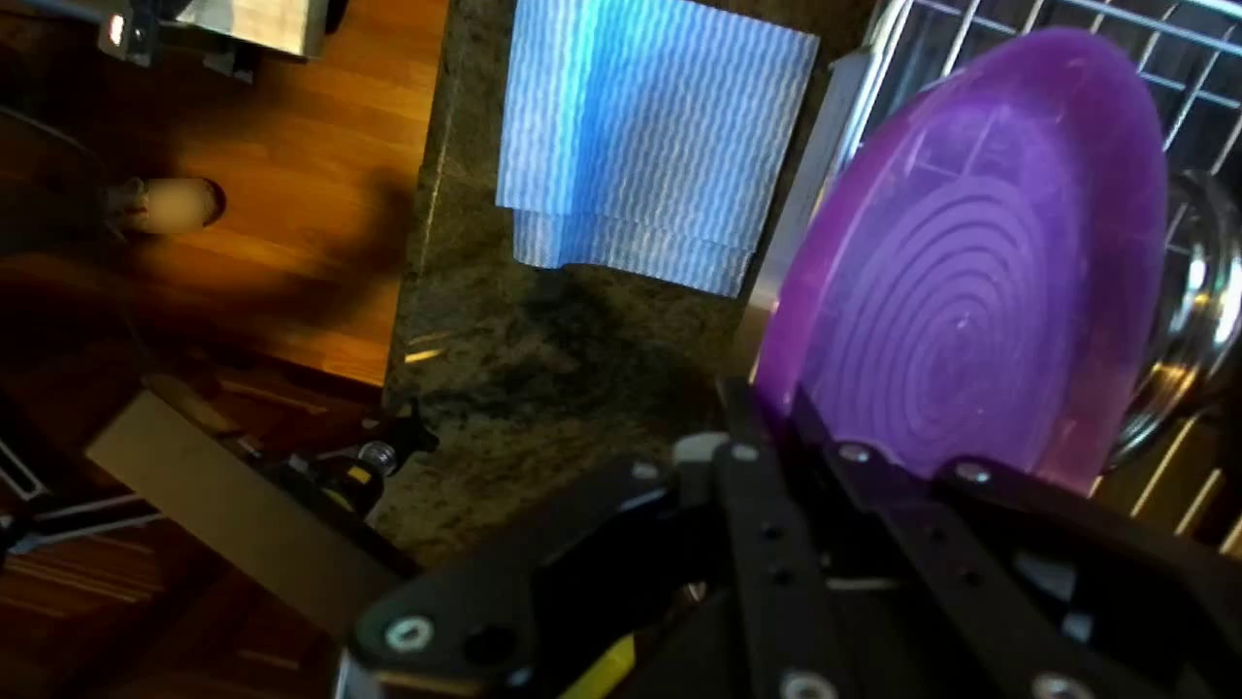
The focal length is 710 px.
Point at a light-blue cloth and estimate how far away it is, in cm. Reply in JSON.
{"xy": [653, 98], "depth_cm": 42.0}
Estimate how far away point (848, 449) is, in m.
0.129
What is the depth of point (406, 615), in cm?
8.8
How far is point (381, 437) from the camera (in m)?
0.385
